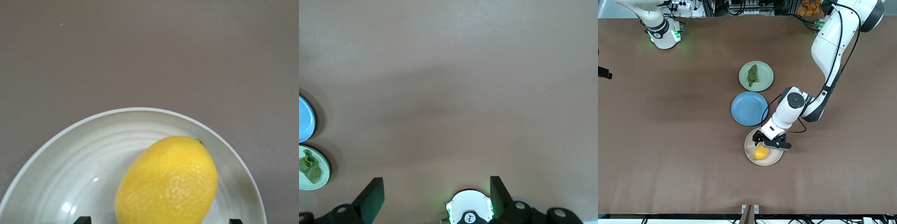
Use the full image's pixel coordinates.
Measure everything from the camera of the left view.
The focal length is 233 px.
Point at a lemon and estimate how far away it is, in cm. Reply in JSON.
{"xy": [167, 190], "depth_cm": 13.3}
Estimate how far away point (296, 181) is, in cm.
24.0
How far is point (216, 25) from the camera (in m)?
0.26
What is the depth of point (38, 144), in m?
0.18
